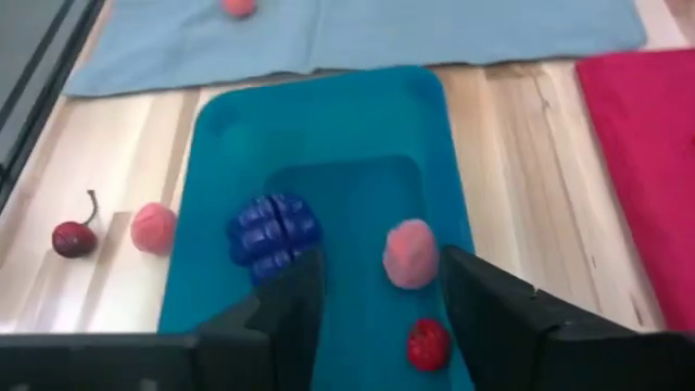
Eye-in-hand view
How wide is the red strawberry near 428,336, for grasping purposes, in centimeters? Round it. 2 cm
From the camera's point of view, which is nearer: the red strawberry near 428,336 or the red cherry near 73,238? the red strawberry
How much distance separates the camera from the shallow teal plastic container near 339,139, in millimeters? 216 mm
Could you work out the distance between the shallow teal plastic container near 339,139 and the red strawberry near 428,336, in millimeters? 120 mm
